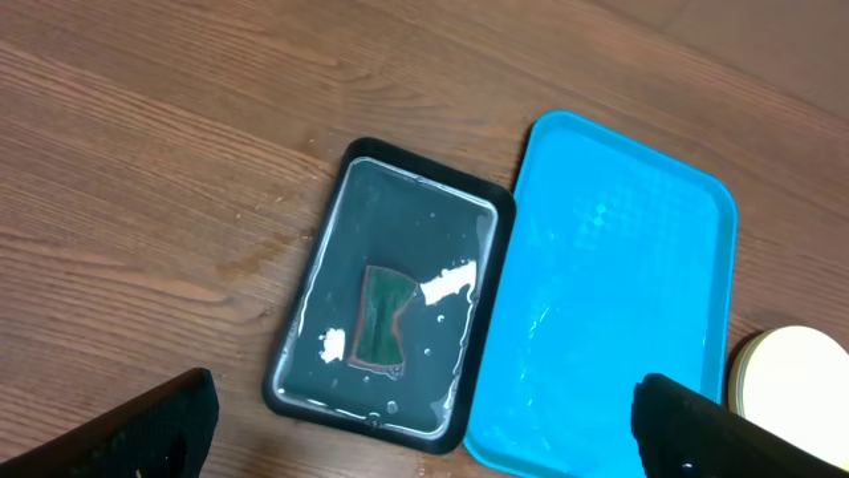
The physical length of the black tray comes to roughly 28 cm.
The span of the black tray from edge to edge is 19 cm.
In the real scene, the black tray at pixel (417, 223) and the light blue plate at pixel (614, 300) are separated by 25 cm, point to point.
